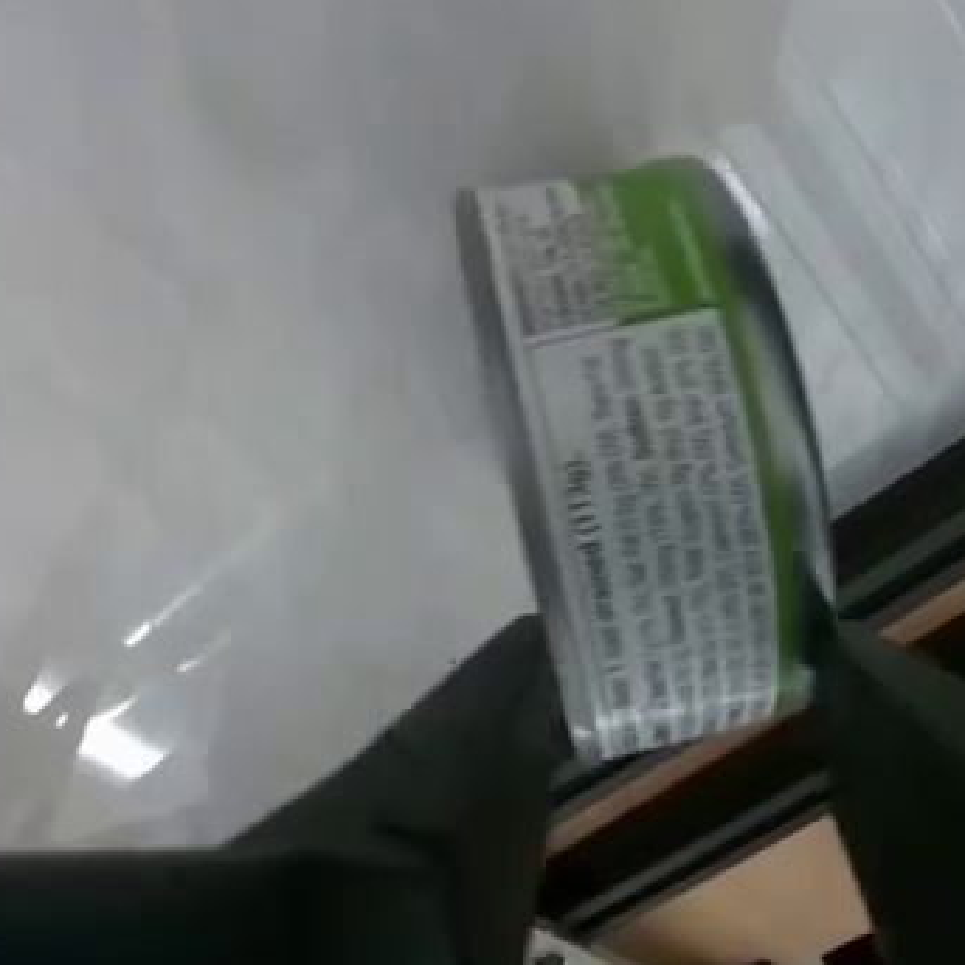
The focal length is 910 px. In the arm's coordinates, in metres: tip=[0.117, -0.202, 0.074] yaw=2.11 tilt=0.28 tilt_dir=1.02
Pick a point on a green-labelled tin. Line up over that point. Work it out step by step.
Green-labelled tin: pixel (656, 471)
Spot straight below the gripper: (683, 654)
Gap right in the picture: about -0.004 m
Gap up in the picture: about 0.023 m
Picture right, in the arm's axes = (cos(yaw), sin(yaw)) = (cos(2.11), sin(2.11)) = (-0.513, 0.858)
Picture up, in the arm's axes = (-sin(yaw), cos(yaw)) = (-0.858, -0.513)
Move = gap right * picture right + gap up * picture up = -0.004 * (-0.513, 0.858) + 0.023 * (-0.858, -0.513) = (-0.018, -0.015) m
Target = tip + move = (0.117, -0.202) + (-0.018, -0.015) = (0.099, -0.217) m
Length of the move = sqrt((-0.018)^2 + (-0.015)^2) = 0.023 m
Lined up to begin with (within 0.02 m)? 0.023 >= 0.02, so no
